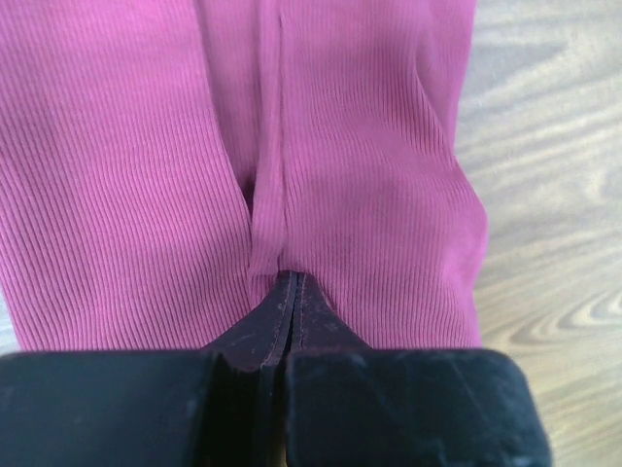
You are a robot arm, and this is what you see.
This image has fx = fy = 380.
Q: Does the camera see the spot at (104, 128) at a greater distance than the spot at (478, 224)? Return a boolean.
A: false
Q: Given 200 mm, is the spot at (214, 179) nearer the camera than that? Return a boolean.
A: true
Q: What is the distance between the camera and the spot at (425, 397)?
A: 31 mm
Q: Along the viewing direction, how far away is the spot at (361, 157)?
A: 140 mm
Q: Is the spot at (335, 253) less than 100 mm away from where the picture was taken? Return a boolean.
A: false
